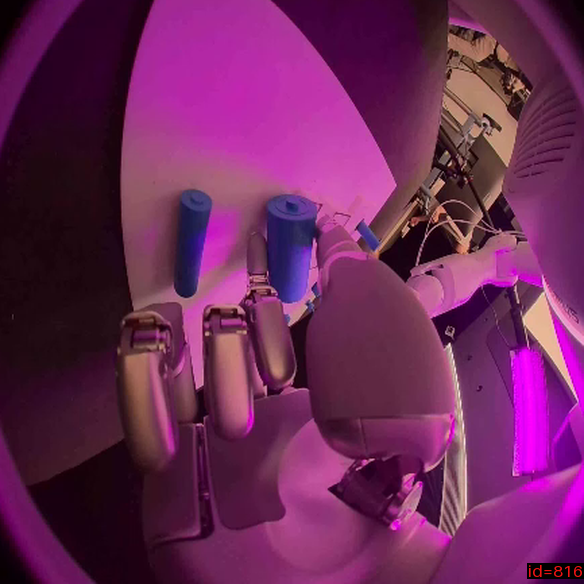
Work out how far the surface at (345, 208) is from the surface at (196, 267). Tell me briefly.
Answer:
Looks like 181mm.
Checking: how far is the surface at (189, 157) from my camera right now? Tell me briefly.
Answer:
Roughly 61mm from the viewpoint.
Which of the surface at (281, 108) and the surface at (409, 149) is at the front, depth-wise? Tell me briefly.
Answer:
Closer: the surface at (281, 108)
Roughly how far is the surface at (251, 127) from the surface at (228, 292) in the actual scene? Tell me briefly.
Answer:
Best guess: 110mm.
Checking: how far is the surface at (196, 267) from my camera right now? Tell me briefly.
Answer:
Roughly 85mm.
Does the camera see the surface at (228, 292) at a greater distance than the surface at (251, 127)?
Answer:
yes
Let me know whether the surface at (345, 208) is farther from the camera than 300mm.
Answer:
no
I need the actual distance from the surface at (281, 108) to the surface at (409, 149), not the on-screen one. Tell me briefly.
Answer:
Around 267mm, point to point.
